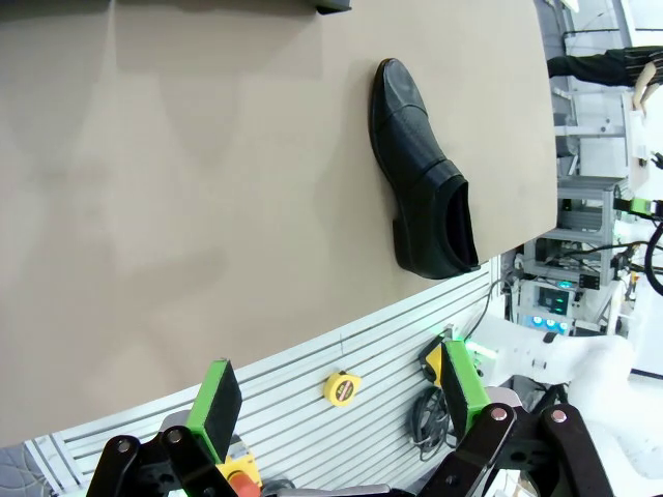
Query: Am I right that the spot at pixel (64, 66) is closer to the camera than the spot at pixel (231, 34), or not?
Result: Yes.
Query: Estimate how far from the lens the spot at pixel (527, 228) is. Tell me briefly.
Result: Its depth is about 727 millimetres.
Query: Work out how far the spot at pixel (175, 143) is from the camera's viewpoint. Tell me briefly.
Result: Around 303 millimetres.
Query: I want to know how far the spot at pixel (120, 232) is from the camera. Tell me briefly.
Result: Roughly 286 millimetres from the viewpoint.
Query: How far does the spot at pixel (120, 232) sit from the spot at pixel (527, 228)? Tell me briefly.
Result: 741 millimetres or so.
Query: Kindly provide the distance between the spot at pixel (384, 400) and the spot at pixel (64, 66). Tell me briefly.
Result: Estimated: 754 millimetres.
